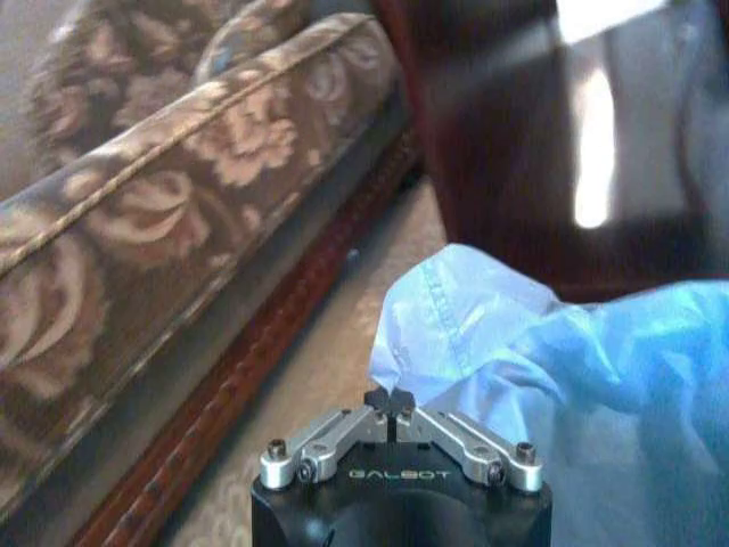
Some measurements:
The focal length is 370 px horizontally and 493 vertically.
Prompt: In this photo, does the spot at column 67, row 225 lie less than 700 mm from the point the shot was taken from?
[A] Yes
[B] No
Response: [A] Yes

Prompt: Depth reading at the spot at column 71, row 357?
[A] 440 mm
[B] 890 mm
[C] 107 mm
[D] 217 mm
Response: [A] 440 mm

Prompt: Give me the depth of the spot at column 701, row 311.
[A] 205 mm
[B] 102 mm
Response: [A] 205 mm

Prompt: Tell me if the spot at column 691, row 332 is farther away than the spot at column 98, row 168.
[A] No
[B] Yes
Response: [A] No

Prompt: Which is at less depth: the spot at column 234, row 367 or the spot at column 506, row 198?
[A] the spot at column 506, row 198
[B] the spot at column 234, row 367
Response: [A] the spot at column 506, row 198

